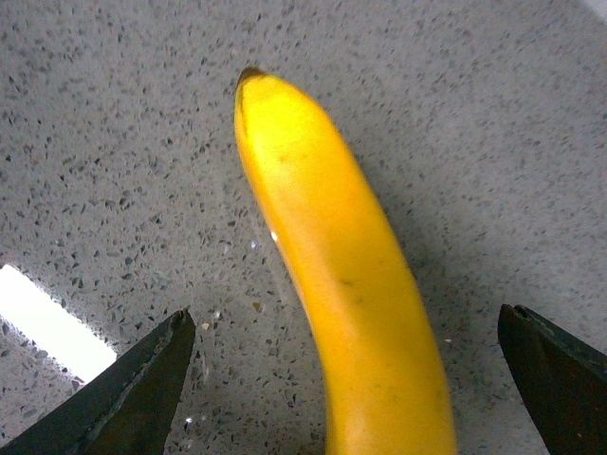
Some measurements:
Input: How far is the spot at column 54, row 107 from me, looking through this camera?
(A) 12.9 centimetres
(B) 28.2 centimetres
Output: A
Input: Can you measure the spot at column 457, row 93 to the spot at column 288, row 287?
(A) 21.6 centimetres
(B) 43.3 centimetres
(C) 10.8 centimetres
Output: C
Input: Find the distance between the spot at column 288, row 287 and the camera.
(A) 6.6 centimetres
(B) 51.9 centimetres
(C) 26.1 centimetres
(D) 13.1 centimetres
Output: D
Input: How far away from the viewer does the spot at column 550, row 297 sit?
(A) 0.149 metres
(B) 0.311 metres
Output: A
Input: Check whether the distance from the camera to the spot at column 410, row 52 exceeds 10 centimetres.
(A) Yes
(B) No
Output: A
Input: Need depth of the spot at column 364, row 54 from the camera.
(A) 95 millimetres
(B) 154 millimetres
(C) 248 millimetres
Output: B
